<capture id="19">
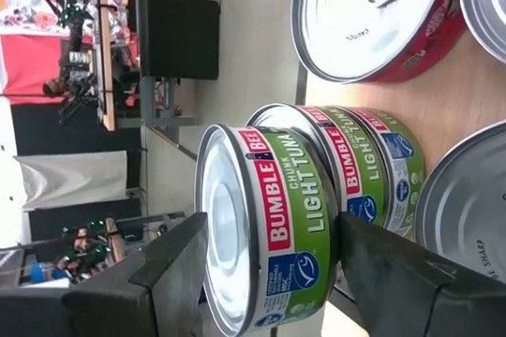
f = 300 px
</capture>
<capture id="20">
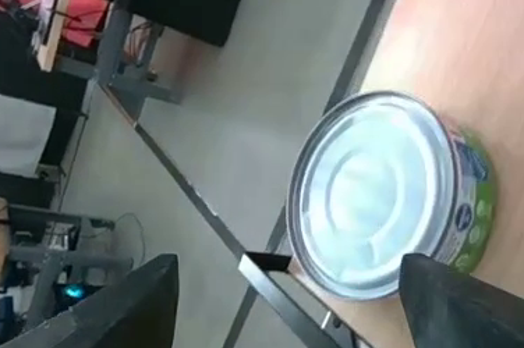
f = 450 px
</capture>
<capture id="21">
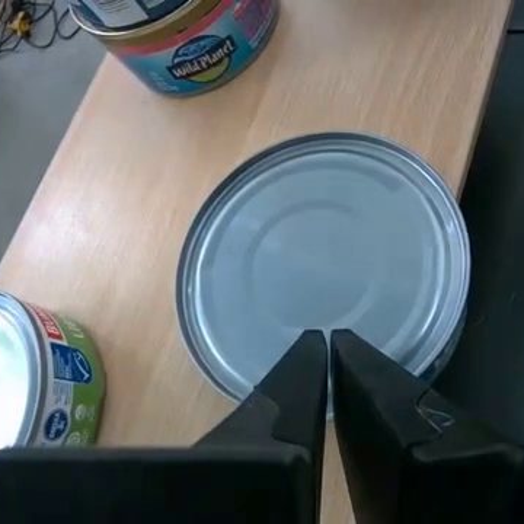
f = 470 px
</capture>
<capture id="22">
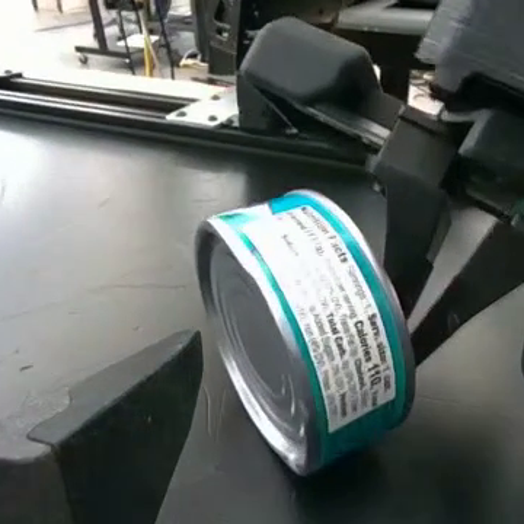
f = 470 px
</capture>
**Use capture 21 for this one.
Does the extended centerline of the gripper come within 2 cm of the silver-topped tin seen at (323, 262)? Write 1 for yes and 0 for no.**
1

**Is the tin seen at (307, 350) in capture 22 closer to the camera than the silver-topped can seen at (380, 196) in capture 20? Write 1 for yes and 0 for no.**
1

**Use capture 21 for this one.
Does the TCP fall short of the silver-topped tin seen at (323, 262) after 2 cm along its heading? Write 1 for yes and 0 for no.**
1

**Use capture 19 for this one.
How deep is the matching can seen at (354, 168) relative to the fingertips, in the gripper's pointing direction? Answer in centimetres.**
1.9

